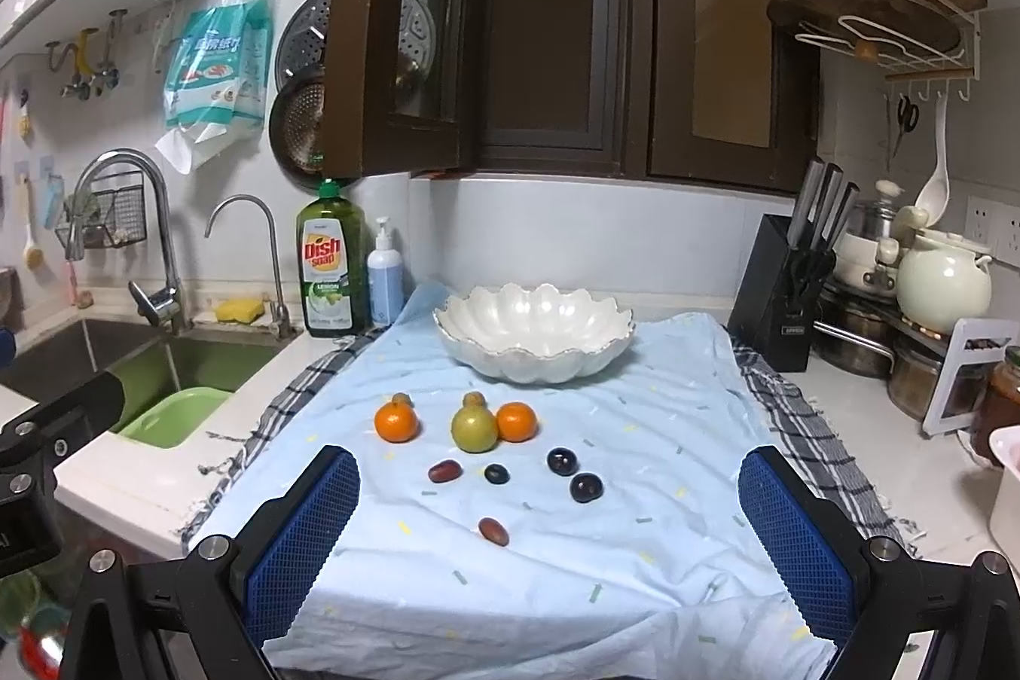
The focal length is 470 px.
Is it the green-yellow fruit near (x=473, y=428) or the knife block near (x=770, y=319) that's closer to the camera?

The closer one is the green-yellow fruit.

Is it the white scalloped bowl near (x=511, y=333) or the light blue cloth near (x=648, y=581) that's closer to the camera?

The closer one is the light blue cloth.

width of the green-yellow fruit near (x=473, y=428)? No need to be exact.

0.05 m or so.

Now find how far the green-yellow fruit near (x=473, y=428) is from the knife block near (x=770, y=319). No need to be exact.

They're about 0.46 m apart.

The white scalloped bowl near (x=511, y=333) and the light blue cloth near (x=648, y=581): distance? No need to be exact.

They're about 0.50 m apart.

